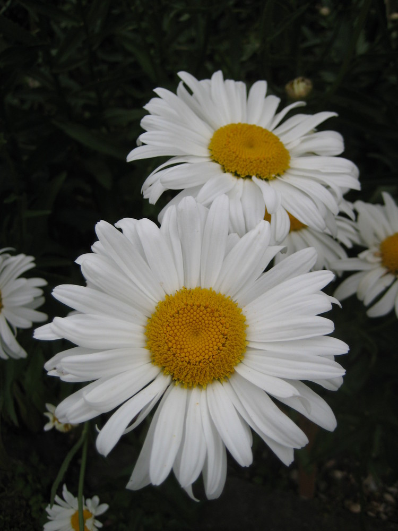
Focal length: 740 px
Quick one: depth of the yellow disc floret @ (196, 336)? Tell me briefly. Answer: The distance between the lens and the yellow disc floret @ (196, 336) is 20.4 centimeters.
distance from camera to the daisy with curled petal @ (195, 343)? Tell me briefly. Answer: The daisy with curled petal @ (195, 343) lies at roughly 20.2 centimeters from the camera.
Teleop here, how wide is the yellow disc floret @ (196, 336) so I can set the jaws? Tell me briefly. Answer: A gripper closing on the yellow disc floret @ (196, 336) needs an opening of about 2.7 centimeters.
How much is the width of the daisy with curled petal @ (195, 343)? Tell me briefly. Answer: The width of the daisy with curled petal @ (195, 343) is 8.2 centimeters.
